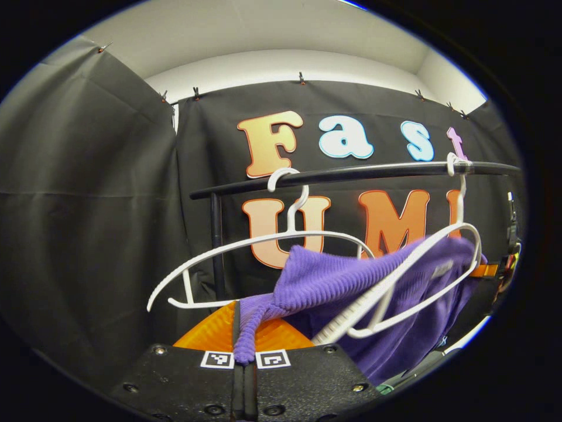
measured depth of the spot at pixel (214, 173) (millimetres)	790
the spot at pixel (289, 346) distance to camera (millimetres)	75
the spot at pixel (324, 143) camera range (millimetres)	729
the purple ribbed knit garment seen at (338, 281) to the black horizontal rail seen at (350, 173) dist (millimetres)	151
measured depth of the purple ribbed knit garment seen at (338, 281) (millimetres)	123
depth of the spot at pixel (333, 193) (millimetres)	709
